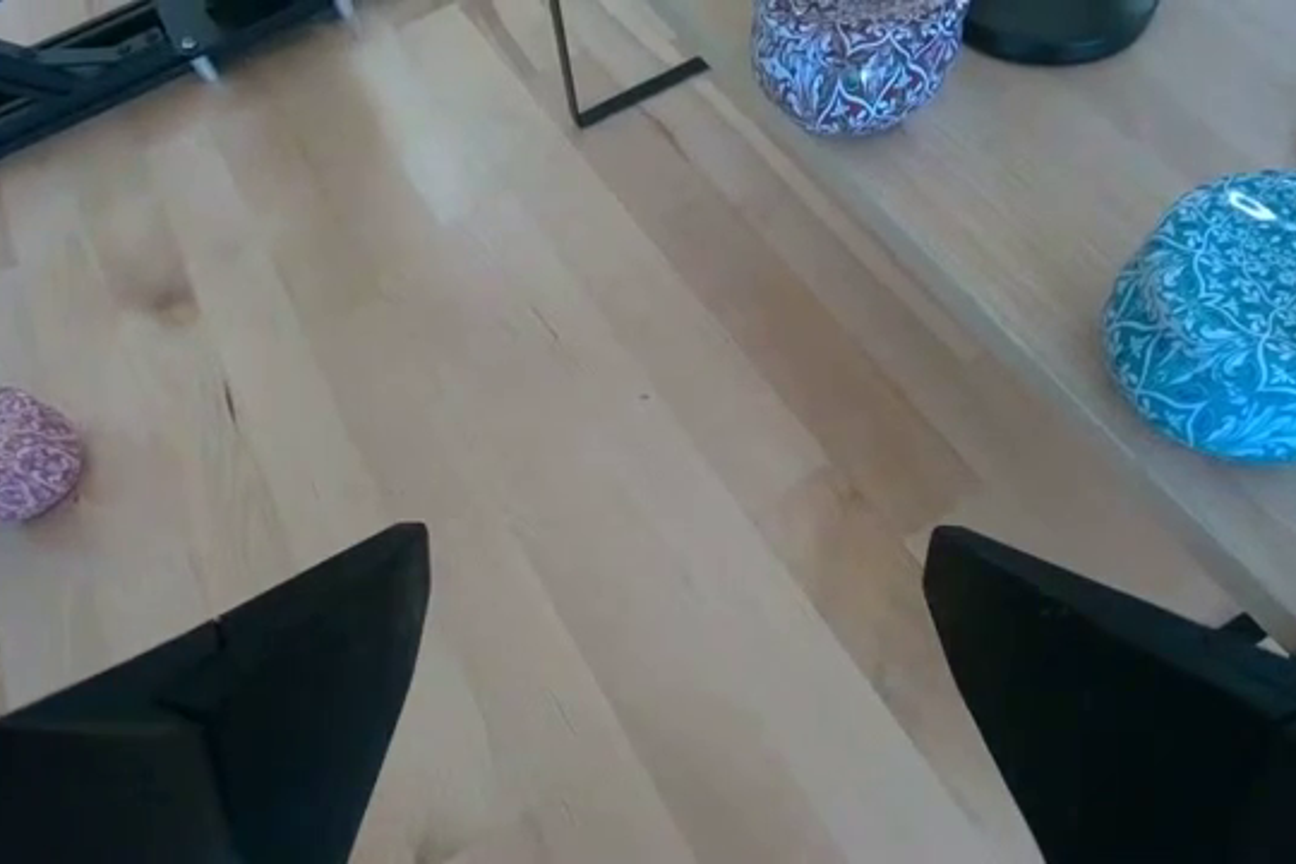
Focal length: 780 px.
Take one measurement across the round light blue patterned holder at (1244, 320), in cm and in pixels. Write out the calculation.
Physical size ≈ 6.4 cm
Edge pixels: (1244, 176), (1244, 459)
Size in the image = 459 - 176 = 283 px
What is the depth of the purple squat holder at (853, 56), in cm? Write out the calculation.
Physical size ≈ 5.5 cm
Edge pixels: (754, 68), (946, 68)
Size in the image = 946 - 754 = 192 px
Depth = focal length * physical size / size in the image = 780 * 5.5 / 192 = 22.3 cm
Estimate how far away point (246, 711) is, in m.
0.062
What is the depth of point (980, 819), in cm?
28.6
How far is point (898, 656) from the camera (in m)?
0.316
